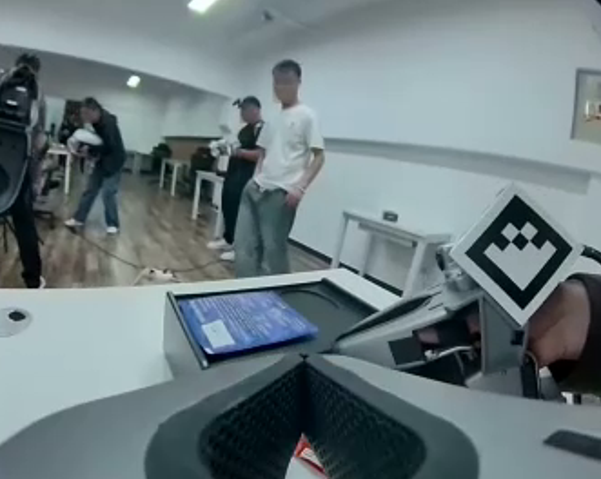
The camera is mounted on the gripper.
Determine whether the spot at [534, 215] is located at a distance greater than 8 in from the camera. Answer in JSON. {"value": false}
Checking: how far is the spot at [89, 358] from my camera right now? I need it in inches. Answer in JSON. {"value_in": 9.9}
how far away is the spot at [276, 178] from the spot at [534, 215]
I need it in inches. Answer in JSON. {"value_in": 58.9}
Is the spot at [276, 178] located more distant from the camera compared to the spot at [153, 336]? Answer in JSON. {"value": true}
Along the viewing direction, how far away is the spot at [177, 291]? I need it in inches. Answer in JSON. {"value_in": 17.4}
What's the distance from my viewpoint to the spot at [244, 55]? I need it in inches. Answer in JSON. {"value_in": 160.9}
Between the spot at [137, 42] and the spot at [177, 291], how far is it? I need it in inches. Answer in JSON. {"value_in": 172.9}
